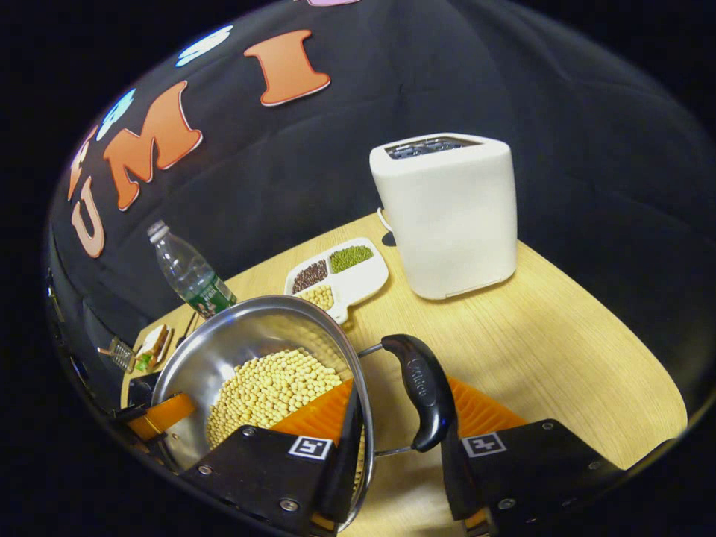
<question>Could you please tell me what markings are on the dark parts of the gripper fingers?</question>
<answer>Each finger has a square black-and-white marker on it.</answer>
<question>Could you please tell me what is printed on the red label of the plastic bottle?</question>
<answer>The label on the bottle is actually green rather than red, and I'm afraid its print is too small to read clearly.</answer>
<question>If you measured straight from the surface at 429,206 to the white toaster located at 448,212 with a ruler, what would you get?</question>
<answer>1.6 cm</answer>
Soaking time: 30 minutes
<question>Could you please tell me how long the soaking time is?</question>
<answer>30 minutes.</answer>
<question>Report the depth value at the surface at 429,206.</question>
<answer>16.3 cm</answer>
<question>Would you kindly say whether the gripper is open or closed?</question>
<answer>It looks open, around a handle.</answer>
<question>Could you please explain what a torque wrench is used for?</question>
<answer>A torque wrench is used to tighten bolts or nuts to a specific torque.</answer>
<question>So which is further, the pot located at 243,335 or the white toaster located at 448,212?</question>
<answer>the pot</answer>
